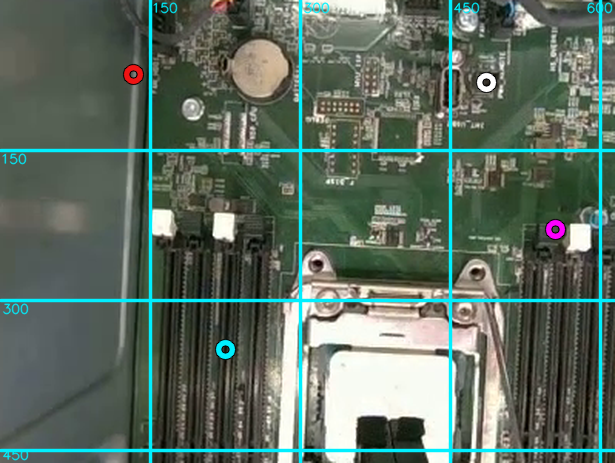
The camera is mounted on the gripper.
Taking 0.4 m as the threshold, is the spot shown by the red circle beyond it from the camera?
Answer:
no
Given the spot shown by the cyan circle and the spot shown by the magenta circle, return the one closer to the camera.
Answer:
the spot shown by the magenta circle
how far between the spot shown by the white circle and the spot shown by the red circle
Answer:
about 0.121 m
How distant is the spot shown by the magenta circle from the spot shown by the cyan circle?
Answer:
about 0.118 m
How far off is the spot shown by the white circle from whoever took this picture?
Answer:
about 0.204 m
